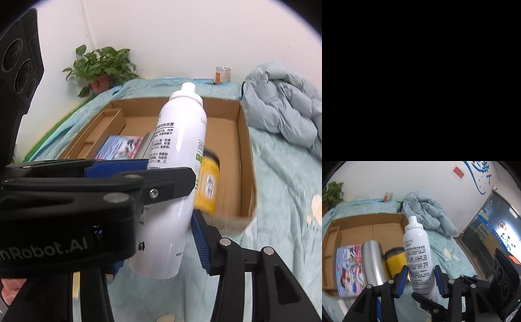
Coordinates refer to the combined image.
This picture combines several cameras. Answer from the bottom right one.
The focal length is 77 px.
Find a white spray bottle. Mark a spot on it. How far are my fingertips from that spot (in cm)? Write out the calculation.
Where the fingertips would meet: pixel (421, 266), depth ≈ 13.1 cm
White spray bottle: pixel (417, 247), depth ≈ 11.3 cm
Ahead = object depth − fingertip depth = 11.3 − 13.1 = -1.8 cm
Right of the fingertips ≈ -0.5 cm
Down from the fingertips ≈ -3.3 cm
Distance = √(ahead² + right² + down²) = √((-1.8)² + (-0.5)² + (-3.3)²) = 3.8 cm
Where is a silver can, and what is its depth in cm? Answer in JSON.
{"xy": [373, 262], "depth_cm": 17.8}
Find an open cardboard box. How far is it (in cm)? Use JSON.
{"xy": [359, 230], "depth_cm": 29.1}
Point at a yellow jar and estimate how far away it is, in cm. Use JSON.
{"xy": [395, 260], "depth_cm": 21.4}
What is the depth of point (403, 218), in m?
0.414
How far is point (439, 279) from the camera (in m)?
0.084
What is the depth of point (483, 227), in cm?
167.7
